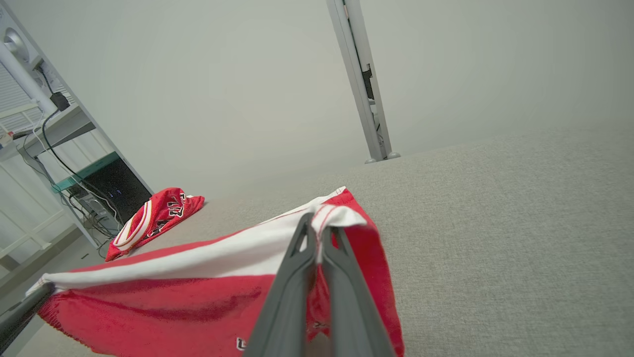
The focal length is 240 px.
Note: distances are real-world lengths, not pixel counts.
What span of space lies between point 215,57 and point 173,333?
71.1cm

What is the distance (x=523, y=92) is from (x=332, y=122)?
18.67 inches

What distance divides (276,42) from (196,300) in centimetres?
64.0

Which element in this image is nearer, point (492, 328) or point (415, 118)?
point (492, 328)

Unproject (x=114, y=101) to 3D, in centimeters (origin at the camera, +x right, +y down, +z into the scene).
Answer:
(-70.7, -26.8, 84.5)

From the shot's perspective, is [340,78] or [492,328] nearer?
[492,328]

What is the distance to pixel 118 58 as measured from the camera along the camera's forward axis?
0.748 metres

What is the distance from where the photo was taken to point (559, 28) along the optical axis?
485 millimetres

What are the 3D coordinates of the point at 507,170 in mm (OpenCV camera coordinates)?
(253, -9, 317)

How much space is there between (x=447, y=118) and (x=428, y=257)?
0.527 meters

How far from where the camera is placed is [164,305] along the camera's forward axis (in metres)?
0.169

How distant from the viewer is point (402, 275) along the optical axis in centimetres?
23.6

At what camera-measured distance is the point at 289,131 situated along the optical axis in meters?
0.764

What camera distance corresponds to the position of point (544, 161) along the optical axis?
31.0cm

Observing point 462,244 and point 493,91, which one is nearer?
point 462,244

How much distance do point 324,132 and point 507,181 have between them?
51.0 cm

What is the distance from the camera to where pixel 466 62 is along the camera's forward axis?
56.7cm

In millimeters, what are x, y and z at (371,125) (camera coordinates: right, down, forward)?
(160, -150, 705)

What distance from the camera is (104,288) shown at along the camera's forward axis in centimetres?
18.5

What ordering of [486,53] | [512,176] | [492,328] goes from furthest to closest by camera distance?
[486,53] → [512,176] → [492,328]

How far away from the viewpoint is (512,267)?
0.207 meters

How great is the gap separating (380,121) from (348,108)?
0.097 meters

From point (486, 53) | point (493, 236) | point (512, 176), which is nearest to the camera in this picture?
point (493, 236)
